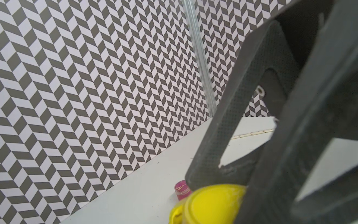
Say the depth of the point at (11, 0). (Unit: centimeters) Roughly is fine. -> Maybe 43 cm.
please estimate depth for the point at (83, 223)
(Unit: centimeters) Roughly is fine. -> That's 41 cm.
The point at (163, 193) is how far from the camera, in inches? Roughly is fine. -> 16 in from the camera.
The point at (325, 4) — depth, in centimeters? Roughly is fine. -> 7 cm, roughly.
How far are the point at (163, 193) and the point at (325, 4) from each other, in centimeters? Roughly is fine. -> It comes to 42 cm.
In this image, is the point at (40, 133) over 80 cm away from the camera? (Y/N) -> N.
